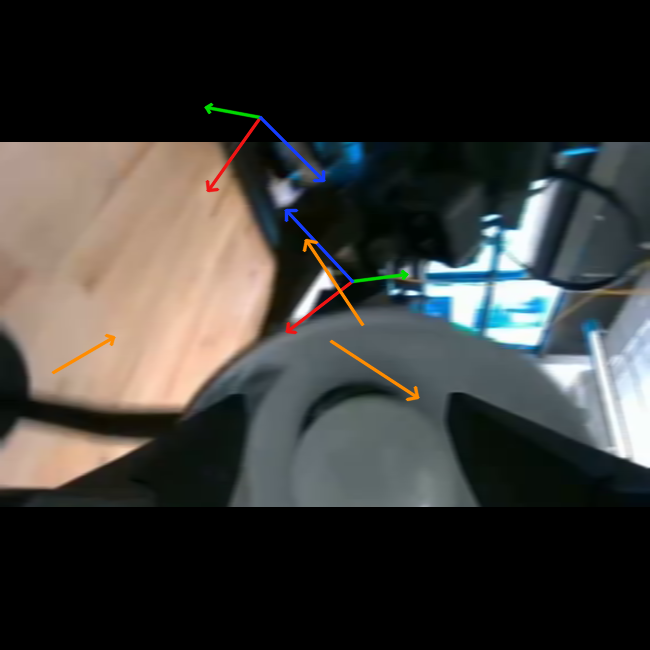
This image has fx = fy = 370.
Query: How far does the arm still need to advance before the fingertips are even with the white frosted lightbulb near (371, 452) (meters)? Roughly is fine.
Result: 0.02
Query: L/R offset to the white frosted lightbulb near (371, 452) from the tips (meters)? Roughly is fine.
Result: right by 0.01
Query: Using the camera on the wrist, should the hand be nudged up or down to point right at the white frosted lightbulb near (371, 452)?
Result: down
